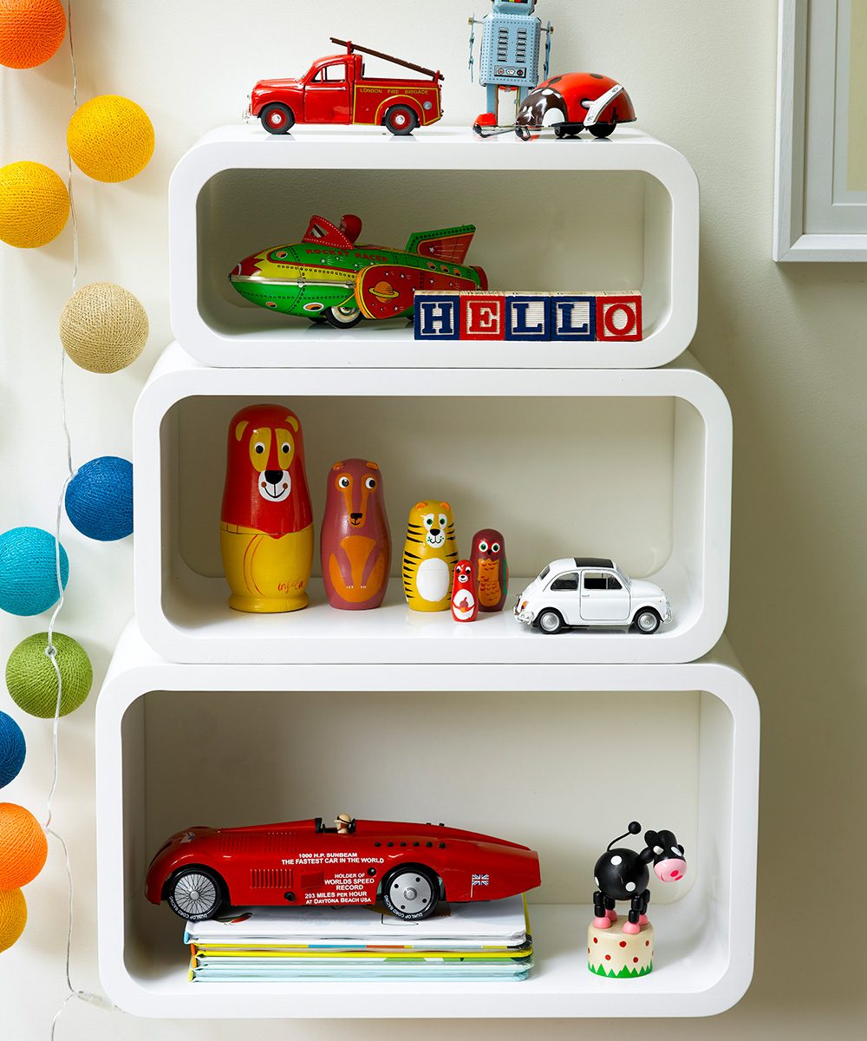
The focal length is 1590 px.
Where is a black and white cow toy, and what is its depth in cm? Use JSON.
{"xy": [634, 875], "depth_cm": 112.9}
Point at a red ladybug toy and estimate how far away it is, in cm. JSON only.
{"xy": [575, 106], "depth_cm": 105.9}
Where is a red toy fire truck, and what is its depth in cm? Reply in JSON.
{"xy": [347, 94], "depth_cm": 107.8}
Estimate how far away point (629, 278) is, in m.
1.208
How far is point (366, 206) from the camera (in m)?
1.195
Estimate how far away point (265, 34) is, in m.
1.183
